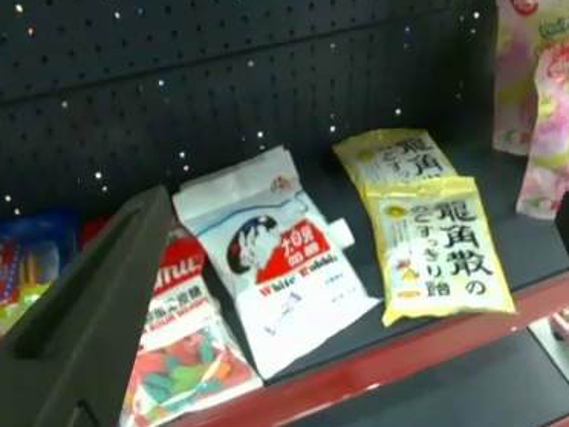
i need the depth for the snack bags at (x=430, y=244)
about 0.529 m
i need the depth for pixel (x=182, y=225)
about 0.551 m
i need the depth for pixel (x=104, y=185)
about 0.611 m
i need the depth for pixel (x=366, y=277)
about 0.528 m
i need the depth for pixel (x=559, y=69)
about 0.484 m
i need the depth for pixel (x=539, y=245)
about 0.549 m
